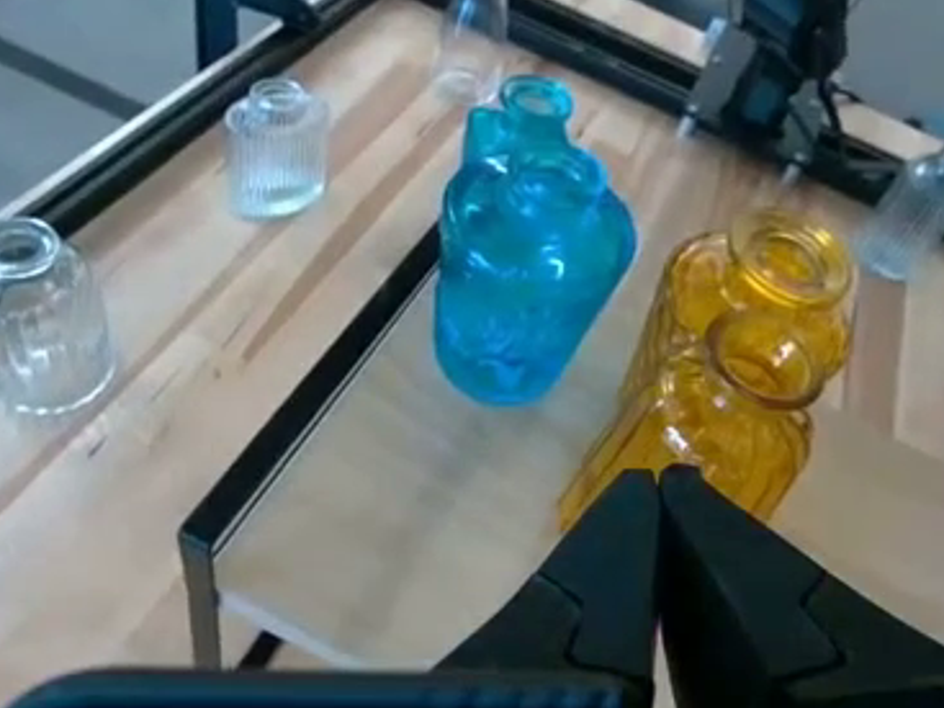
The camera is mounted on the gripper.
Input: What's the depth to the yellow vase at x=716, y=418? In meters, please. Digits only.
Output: 0.233
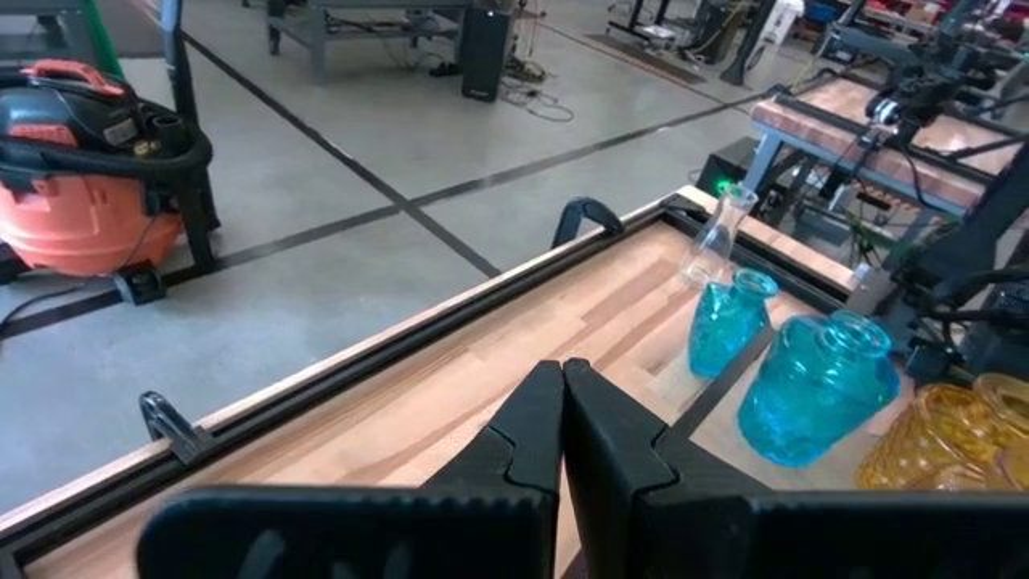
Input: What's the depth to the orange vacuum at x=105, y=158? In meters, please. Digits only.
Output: 1.368
